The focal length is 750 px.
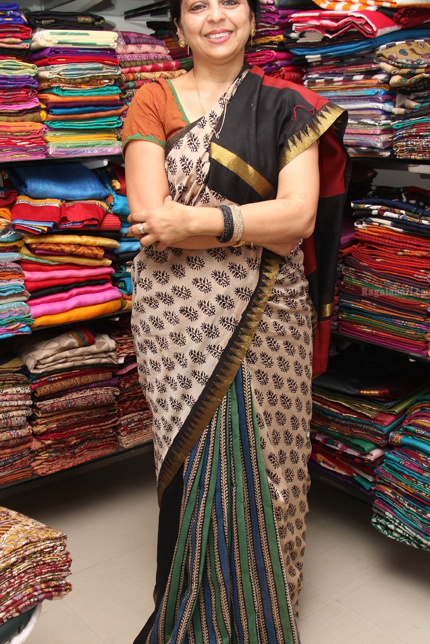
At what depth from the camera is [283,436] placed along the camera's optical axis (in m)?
1.96

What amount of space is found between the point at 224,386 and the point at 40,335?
3.33ft

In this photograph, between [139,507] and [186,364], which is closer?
[186,364]

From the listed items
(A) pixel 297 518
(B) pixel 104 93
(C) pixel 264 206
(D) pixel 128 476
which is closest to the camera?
(C) pixel 264 206

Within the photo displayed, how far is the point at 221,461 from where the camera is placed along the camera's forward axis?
1856mm

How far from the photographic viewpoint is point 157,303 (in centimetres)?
191

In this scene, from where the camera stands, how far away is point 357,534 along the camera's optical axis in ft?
8.58

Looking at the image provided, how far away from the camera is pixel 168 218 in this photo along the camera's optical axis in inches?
65.1

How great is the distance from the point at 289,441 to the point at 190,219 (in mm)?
682

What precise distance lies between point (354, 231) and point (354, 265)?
0.11 m

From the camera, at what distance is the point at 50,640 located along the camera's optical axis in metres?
2.12

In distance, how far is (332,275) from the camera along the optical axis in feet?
6.86

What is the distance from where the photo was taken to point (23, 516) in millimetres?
1673

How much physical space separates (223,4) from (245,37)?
9cm

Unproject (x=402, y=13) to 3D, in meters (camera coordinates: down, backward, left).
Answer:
(-0.90, -2.22, -0.55)

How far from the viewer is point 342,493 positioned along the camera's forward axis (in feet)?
9.50

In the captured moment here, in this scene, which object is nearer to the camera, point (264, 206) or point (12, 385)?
point (264, 206)

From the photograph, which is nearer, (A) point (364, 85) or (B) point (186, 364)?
(B) point (186, 364)

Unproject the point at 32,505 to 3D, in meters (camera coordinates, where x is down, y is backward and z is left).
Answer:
(0.70, -2.84, 0.70)

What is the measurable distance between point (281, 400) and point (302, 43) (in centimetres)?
123

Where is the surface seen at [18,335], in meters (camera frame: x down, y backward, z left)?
(0.05, -2.62, 0.68)

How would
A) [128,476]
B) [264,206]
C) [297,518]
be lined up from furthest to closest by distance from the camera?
1. [128,476]
2. [297,518]
3. [264,206]

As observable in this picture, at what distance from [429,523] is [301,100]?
1.23m
